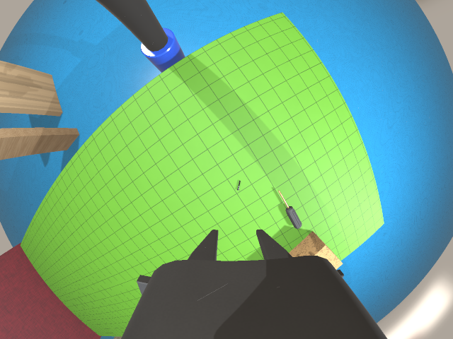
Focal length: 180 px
the point at (121, 233) in-plane end effector correction ... 0.307 metres to the left / 0.181 metres down.
range to the screwdriver from gripper tips ... 0.311 metres.
jaw tip to the point at (227, 44) distance ... 0.411 metres.
